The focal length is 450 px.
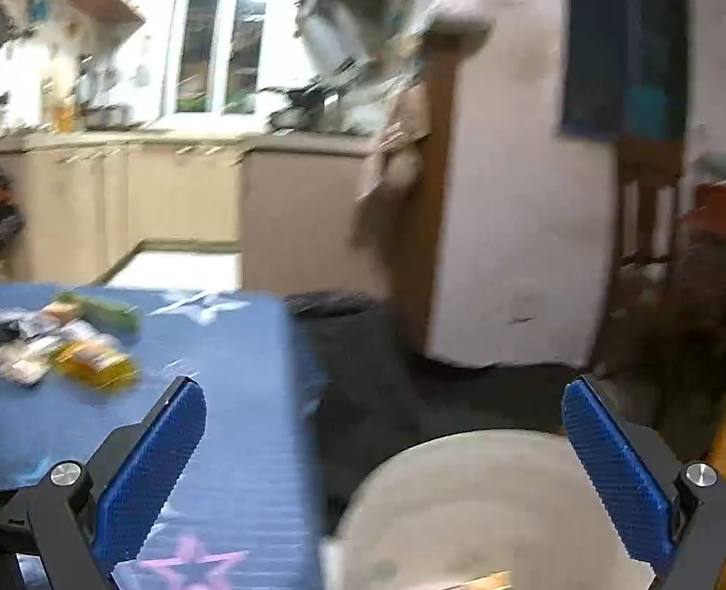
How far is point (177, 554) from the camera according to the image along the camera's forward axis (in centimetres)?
25.2

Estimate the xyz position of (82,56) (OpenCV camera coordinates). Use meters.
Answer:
(-2.011, -1.605, 2.340)

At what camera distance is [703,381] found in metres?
1.26

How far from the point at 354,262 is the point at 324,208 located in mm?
216

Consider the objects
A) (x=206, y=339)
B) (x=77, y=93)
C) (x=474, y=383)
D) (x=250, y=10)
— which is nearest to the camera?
(x=206, y=339)

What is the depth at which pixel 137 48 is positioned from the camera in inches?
105.93

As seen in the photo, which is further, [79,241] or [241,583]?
[79,241]

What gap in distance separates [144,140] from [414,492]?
2.95m

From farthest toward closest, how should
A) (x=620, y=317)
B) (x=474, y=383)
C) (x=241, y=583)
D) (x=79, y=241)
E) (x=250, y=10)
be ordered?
(x=250, y=10) → (x=79, y=241) → (x=620, y=317) → (x=474, y=383) → (x=241, y=583)

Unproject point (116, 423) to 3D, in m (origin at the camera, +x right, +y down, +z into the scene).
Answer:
(-0.232, 0.125, 0.363)

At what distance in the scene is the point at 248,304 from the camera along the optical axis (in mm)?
693

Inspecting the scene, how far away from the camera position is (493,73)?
1.12m

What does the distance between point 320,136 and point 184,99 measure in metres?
2.33

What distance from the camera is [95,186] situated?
1.91 m

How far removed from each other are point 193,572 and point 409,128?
1170 mm

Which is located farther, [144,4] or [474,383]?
[144,4]

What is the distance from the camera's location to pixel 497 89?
113.5 centimetres

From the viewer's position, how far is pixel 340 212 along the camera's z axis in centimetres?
145.6

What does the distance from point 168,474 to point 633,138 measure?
5.314ft

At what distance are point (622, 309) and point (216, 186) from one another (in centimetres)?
250.7

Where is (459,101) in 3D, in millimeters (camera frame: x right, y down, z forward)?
(264, -527, 1122)

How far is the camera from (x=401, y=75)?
4.999 ft

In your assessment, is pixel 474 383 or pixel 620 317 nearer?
pixel 474 383
